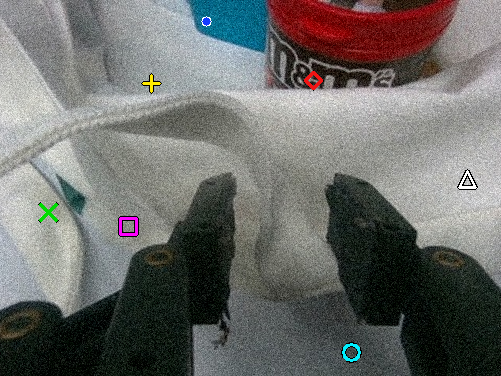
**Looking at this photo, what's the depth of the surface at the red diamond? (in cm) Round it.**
11

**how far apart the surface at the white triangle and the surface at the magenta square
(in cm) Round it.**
11

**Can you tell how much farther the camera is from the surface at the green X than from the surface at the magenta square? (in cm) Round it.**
2

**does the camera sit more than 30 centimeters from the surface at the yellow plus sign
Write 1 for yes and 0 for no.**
0

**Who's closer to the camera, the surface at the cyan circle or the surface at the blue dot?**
surface at the cyan circle

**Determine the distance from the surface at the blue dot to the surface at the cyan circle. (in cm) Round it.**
18

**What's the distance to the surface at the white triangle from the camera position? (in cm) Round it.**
10

